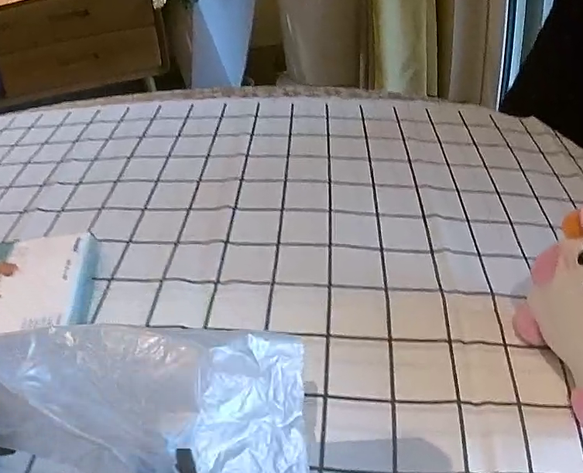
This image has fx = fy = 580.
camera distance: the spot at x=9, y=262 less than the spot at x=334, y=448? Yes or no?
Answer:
No.
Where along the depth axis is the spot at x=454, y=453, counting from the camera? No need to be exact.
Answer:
28 centimeters.
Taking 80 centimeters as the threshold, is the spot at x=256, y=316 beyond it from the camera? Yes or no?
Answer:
No.
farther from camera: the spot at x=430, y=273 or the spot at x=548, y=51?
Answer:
The spot at x=548, y=51.
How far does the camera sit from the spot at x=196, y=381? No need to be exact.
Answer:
15 centimeters.
